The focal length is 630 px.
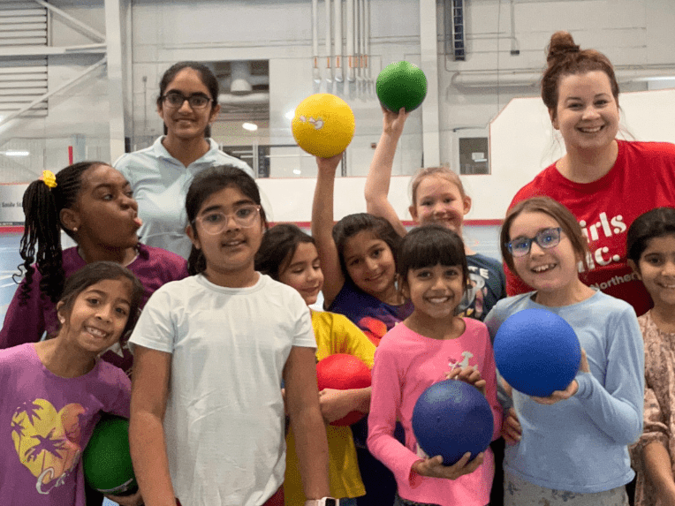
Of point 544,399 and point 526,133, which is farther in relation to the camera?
point 526,133

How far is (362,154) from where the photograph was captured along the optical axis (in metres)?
17.9

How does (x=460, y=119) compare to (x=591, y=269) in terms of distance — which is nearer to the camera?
(x=591, y=269)

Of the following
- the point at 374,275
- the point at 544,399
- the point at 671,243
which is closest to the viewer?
the point at 544,399

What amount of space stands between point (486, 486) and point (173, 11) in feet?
63.9

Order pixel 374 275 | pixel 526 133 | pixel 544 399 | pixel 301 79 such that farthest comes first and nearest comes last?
pixel 301 79
pixel 526 133
pixel 374 275
pixel 544 399

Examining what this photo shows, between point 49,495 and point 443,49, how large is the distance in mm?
17983

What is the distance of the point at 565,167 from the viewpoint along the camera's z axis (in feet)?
7.66

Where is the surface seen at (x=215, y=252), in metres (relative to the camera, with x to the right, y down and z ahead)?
(-0.37, 0.00, 1.90)

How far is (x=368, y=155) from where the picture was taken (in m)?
17.8

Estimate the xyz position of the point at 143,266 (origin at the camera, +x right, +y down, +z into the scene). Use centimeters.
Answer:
(-72, 5, 236)

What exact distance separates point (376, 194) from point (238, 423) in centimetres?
133

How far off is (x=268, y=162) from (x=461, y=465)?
632 inches

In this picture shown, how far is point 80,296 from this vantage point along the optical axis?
6.66ft

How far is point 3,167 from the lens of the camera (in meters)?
18.0

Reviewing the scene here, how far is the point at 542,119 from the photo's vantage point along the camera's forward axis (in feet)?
50.1

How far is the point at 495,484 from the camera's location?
224cm

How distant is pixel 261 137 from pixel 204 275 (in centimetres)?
1602

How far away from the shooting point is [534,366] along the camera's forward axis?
162 centimetres

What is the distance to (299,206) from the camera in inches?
662

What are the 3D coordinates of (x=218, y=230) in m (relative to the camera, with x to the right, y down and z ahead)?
(-0.36, -0.07, 1.91)

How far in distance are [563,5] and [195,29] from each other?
35.2 feet

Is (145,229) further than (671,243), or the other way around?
(145,229)
